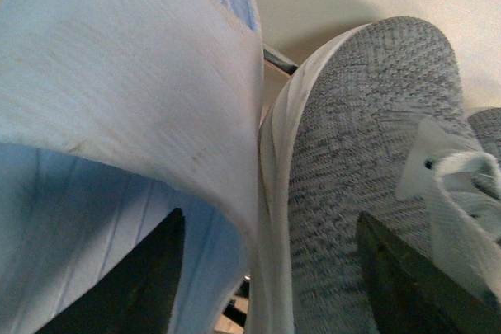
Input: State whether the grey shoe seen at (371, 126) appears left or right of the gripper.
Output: right
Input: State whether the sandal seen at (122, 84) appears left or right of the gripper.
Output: left
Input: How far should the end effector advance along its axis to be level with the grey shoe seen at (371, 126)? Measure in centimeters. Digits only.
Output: 3
